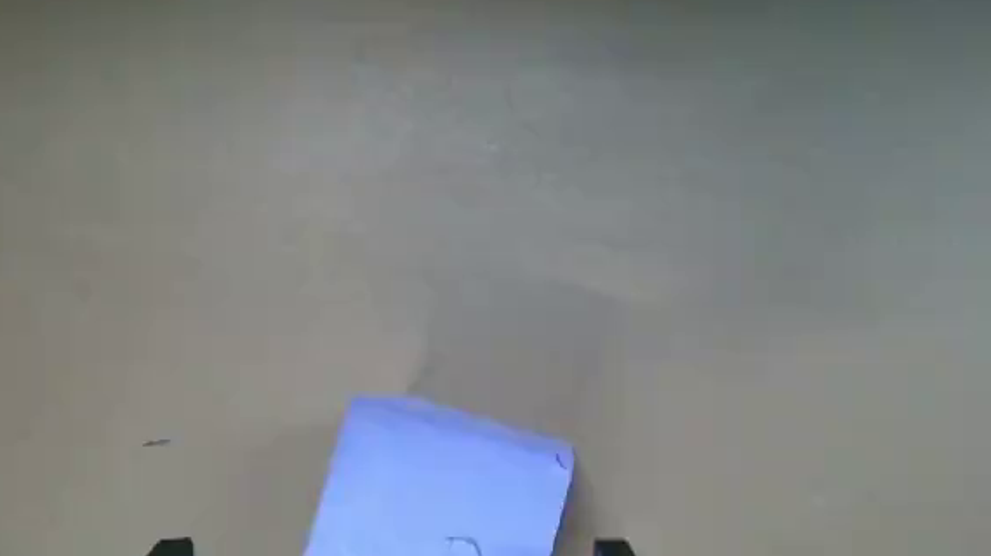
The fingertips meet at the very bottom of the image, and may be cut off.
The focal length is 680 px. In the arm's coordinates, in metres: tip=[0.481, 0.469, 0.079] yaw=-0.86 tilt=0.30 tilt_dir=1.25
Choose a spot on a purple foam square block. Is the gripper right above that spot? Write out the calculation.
Purple foam square block: pixel (438, 539)
Going straight down, the gripper lands at: (415, 531)
Error right in the image ≈ 0.007 m
Error up in the image ≈ -0.002 m
Image right, in the arm's axes = (cos(yaw), sin(yaw)) = (cos(-0.86), sin(-0.86)) = (0.652, -0.758)
Image up, in the arm's axes = (-sin(yaw), cos(yaw)) = (0.758, 0.652)
Move = error right × image right + error up × image up = 0.007 × (0.652, -0.758) + (-0.002) × (0.758, 0.652) = (0.003, -0.007) m
New position = tip + move = (0.481, 0.469) + (0.003, -0.007) = (0.484, 0.462) m
Distance to move = √(0.003² + (-0.007)²) = 0.008 m
Lined up (within 0.02 m)? 0.008 < 0.02, so yes
